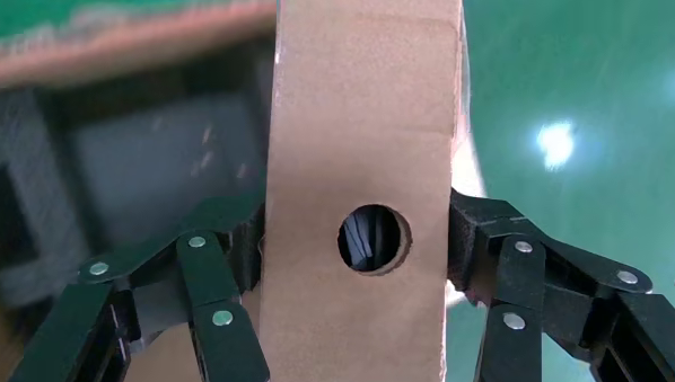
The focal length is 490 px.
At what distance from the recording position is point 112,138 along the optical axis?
0.558m

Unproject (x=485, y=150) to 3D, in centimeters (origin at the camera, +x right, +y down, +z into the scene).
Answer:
(20.3, -5.6, 67.8)

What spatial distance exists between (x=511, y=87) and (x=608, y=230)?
0.941ft

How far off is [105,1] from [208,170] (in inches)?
8.63

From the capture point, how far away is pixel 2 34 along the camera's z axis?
0.471 m

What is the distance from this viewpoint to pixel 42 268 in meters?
0.466

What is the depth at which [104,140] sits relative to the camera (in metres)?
0.552

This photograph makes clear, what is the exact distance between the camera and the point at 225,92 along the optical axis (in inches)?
23.12

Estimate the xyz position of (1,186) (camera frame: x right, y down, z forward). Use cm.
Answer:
(-31.2, -0.4, 44.7)

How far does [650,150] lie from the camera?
0.771 metres

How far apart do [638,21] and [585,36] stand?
0.329ft

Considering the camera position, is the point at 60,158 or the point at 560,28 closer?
the point at 60,158

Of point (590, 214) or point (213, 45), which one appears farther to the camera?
point (590, 214)

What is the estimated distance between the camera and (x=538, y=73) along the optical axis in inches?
26.90

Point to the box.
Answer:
(361,114)

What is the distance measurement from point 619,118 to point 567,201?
0.149m

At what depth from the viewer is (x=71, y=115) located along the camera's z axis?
53.1 centimetres
